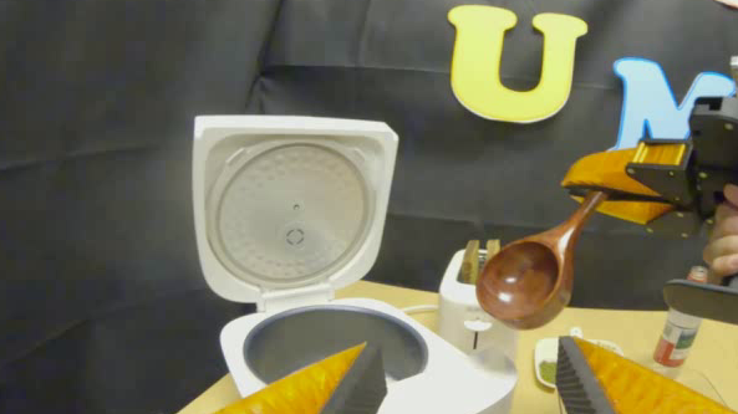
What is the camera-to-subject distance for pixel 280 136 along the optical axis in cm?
42.6

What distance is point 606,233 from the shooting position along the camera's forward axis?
33.81 inches

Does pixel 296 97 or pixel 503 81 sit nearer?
pixel 503 81

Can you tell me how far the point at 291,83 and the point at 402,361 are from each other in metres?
0.866

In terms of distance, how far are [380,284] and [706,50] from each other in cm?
112.2

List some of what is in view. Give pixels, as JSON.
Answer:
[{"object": "toaster", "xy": [471, 301]}, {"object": "wooden spoon", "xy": [527, 276]}]

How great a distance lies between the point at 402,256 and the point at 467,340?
47.4 cm

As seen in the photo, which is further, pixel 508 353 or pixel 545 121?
pixel 545 121

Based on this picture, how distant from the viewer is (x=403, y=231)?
1038mm

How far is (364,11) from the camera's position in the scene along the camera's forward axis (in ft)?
3.171

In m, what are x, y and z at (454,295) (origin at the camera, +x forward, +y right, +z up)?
(0.596, 0.128, -0.158)

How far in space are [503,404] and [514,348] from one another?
1.009ft

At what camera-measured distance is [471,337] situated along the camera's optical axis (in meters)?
0.592

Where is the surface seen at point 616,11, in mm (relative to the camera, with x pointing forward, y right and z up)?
(748, 604, 571)

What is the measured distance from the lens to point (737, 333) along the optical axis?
21.91 inches

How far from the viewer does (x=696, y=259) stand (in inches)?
30.07

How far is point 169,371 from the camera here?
2.979 ft

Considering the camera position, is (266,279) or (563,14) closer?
(266,279)
